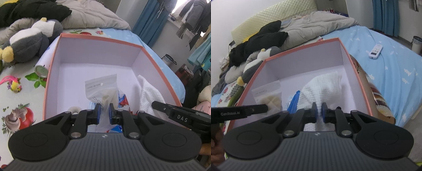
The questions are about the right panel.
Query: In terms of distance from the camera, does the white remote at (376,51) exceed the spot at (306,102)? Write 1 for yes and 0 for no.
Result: 1
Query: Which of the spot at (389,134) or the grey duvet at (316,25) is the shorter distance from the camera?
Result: The spot at (389,134)
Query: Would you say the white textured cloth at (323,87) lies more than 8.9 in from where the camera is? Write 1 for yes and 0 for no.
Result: 0
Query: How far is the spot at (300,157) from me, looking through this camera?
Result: 0.040 m
